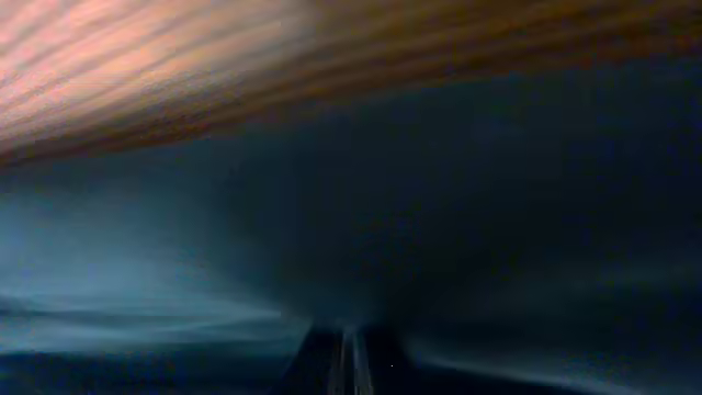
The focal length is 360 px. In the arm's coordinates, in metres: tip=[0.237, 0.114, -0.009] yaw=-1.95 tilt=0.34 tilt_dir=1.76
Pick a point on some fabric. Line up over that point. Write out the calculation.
Fabric: pixel (440, 219)
Where the gripper would land: (353, 309)
Offset right in the image ~ 0.019 m
Offset up in the image ~ 0.037 m
Image right, in the arm's axes = (cos(yaw), sin(yaw)) = (cos(-1.95), sin(-1.95)) = (-0.370, -0.929)
Image up, in the arm's axes = (-sin(yaw), cos(yaw)) = (0.929, -0.370)
Move = offset right * image right + offset up * image up = 0.019 * (-0.370, -0.929) + 0.037 * (0.929, -0.370) = (0.027, -0.031) m
Goal = tip + move = (0.237, 0.114) + (0.027, -0.031) = (0.264, 0.083) m
Distance to move = sqrt(0.027**2 + (-0.031)**2) = 0.041 m
Already lined up (within 0.02 m)? 0.041 >= 0.02, so no
